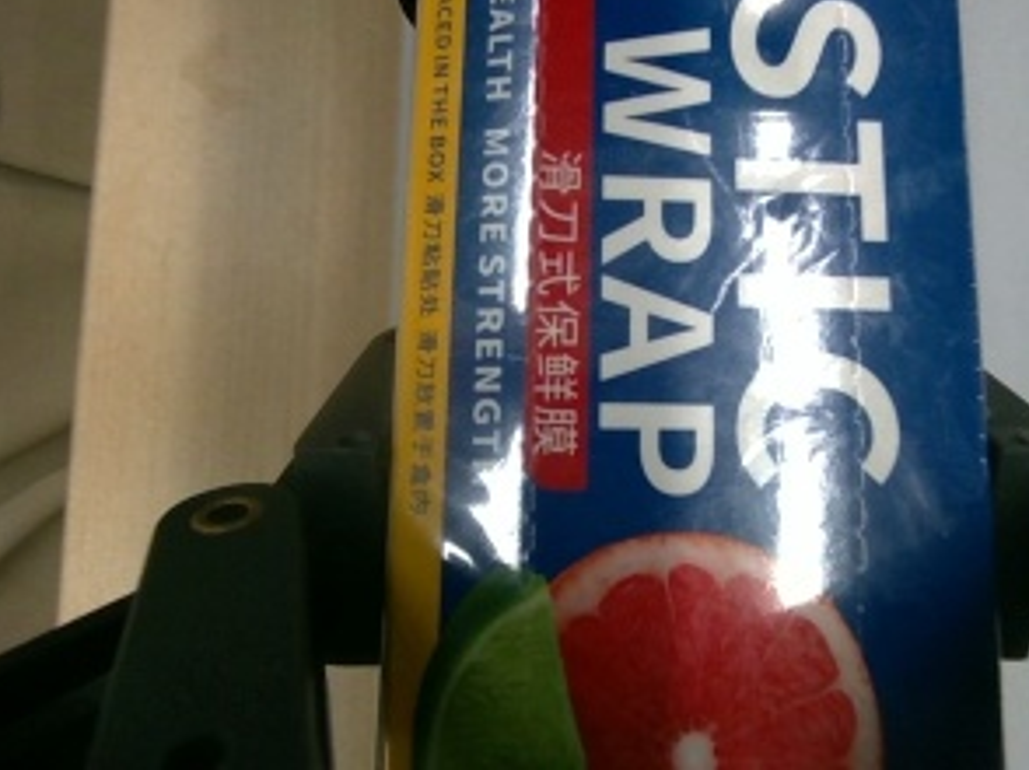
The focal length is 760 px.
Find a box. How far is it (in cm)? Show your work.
Pixel: (687, 551)
Edges: (400, 350), (978, 350)
Span in the image = 978 - 400 = 578 px
Actual span: about 5.2 cm
Depth = focal length * actual span / span in the image = 760 * 5.2 / 578 = 6.8 cm
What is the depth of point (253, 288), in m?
0.176
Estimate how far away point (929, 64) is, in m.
0.069
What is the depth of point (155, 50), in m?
0.184
